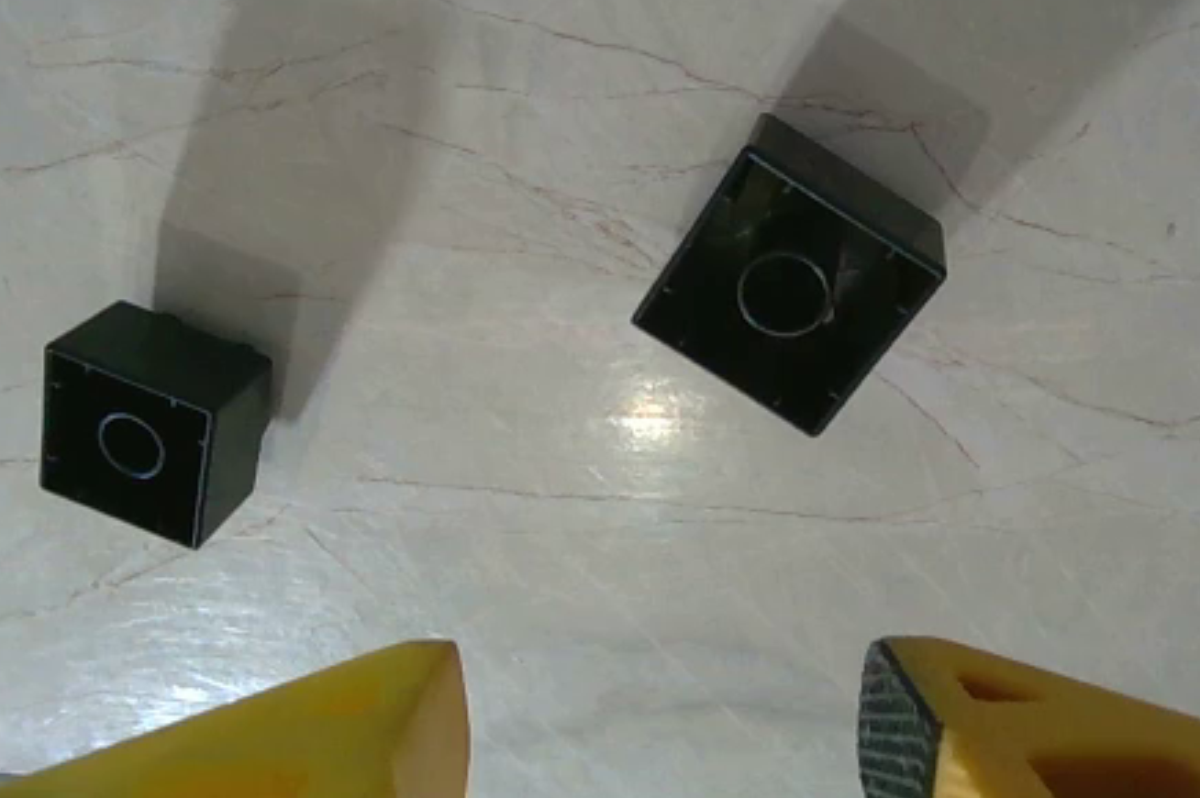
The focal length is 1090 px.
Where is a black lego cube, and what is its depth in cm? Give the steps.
Location: (791, 284)
Edges: (732, 384), (865, 178)
Size in the image = sqrt((865 - 732)^2 + (384 - 178)^2) = 245 px
Real size ≈ 3.4 cm
Depth = focal length * real size / size in the image = 1090 * 3.4 / 245 = 15.1 cm
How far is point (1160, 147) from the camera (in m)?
0.15
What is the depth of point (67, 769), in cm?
6.8
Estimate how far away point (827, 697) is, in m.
0.20
